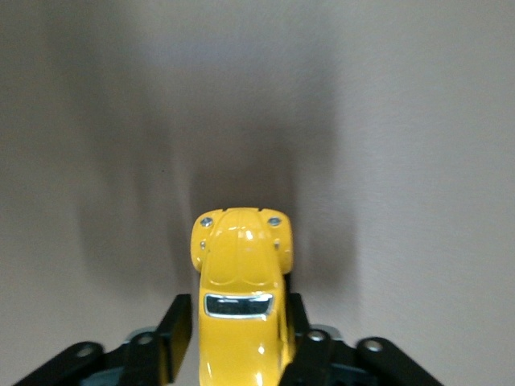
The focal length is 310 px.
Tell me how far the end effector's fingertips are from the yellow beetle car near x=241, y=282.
37 millimeters
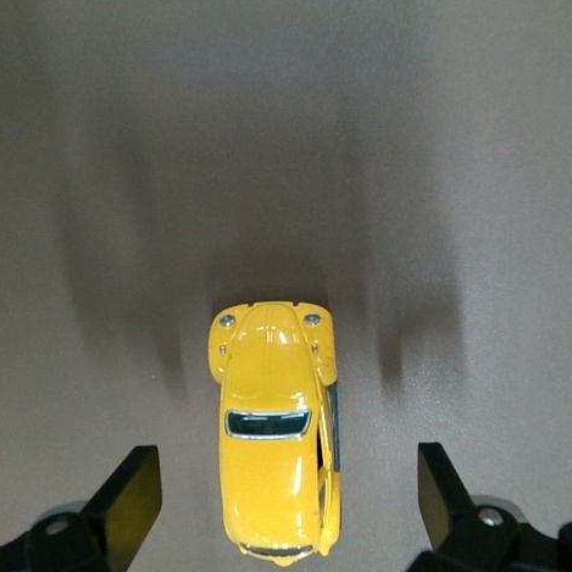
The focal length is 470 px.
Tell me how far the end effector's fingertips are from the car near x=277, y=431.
16 millimeters
